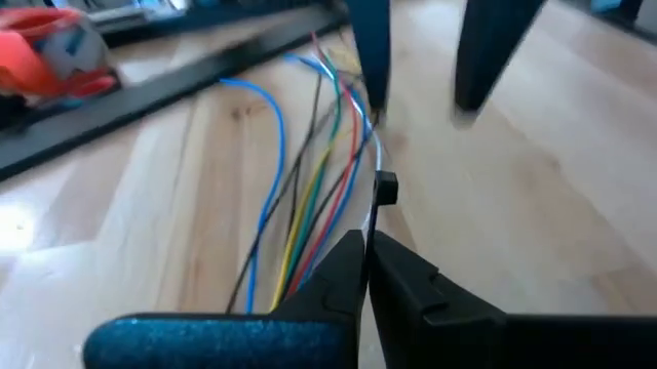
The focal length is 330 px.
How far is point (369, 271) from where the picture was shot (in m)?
0.09

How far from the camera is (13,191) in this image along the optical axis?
238 mm

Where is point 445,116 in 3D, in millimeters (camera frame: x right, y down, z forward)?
(80, -50, 232)

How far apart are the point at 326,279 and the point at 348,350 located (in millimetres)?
34

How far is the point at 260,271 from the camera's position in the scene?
0.541ft

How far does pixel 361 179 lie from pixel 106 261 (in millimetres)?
150

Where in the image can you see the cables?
[307, 195]

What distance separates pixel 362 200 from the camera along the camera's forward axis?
18.8 cm

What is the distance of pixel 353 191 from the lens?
0.19 metres

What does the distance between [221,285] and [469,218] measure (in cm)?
12.9

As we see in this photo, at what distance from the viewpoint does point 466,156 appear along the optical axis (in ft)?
0.66

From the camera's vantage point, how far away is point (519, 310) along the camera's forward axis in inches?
5.36

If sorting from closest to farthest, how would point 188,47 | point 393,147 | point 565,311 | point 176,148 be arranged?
point 565,311 → point 393,147 → point 176,148 → point 188,47

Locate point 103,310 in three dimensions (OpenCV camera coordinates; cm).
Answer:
(-11.1, 6.0, 16.1)

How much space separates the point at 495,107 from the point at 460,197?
92mm

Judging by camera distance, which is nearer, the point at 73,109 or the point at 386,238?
the point at 386,238

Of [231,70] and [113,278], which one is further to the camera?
[231,70]

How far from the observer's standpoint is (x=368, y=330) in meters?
0.14
